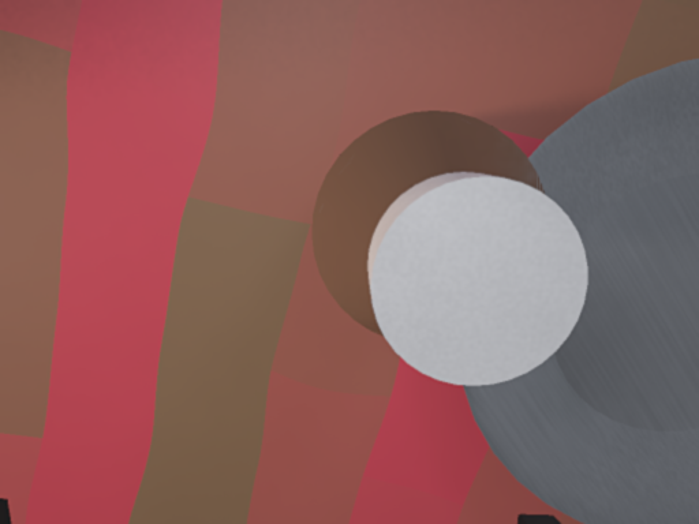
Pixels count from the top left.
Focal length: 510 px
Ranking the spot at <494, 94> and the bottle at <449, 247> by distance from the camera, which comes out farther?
spot at <494, 94>
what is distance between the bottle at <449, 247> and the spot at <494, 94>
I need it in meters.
0.16
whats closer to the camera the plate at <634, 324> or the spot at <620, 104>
spot at <620, 104>
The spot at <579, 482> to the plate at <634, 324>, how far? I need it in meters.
0.07
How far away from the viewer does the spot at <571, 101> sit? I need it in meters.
0.20
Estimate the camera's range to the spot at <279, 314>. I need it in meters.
0.22
